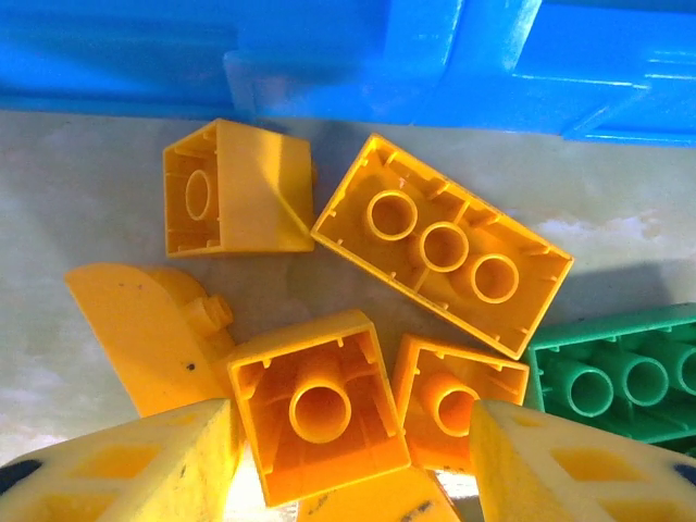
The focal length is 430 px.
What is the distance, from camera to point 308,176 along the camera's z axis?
0.120m

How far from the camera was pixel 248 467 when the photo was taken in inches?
5.08

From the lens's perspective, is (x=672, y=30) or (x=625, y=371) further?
(x=625, y=371)

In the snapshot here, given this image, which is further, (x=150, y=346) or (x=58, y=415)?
(x=58, y=415)

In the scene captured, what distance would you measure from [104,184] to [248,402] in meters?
0.084

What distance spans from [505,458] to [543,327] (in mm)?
69

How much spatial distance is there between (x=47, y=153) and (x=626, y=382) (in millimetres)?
180

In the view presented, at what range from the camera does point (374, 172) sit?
115 mm

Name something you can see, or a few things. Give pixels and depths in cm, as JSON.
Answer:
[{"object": "long brick", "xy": [440, 245], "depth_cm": 11.8}, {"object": "squarish orange-yellow brick", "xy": [315, 408], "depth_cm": 9.7}, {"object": "green brick", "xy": [620, 375], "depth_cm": 11.5}, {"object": "blue tray", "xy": [326, 54], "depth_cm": 7.8}]

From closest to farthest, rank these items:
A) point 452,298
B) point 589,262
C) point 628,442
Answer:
point 628,442 < point 452,298 < point 589,262

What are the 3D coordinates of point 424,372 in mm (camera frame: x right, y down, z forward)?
(21, 31, 119)

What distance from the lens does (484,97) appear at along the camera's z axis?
9.1 centimetres

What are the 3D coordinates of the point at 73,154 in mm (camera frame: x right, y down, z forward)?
(-83, -32, 128)

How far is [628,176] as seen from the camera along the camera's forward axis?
14.0 centimetres

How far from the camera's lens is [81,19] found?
0.245 feet

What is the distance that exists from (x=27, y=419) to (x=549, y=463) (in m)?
0.140

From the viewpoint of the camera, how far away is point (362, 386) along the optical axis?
0.330 ft

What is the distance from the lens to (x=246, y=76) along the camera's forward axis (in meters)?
0.085
